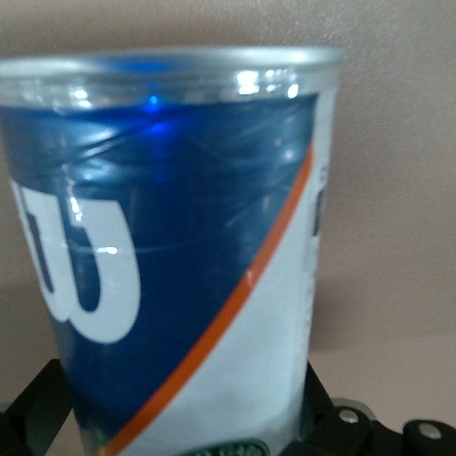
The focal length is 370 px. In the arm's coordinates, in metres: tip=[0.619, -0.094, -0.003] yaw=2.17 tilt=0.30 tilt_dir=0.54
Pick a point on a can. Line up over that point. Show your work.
Can: pixel (181, 256)
Where the gripper would land: (179, 362)
Offset right in the image ~ 0.007 m
Offset up in the image ~ 0.081 m
Image right, in the arm's axes = (cos(yaw), sin(yaw)) = (cos(2.17), sin(2.17)) = (-0.564, 0.826)
Image up, in the arm's axes = (-sin(yaw), cos(yaw)) = (-0.826, -0.564)
Move = offset right * image right + offset up * image up = 0.007 * (-0.564, 0.826) + 0.081 * (-0.826, -0.564) = (-0.071, -0.040) m
New position = tip + move = (0.619, -0.094) + (-0.071, -0.040) = (0.548, -0.134) m
Distance to move = sqrt((-0.071)**2 + (-0.040)**2) = 0.081 m
Already lined up (within 0.02 m)? 0.081 >= 0.02, so no
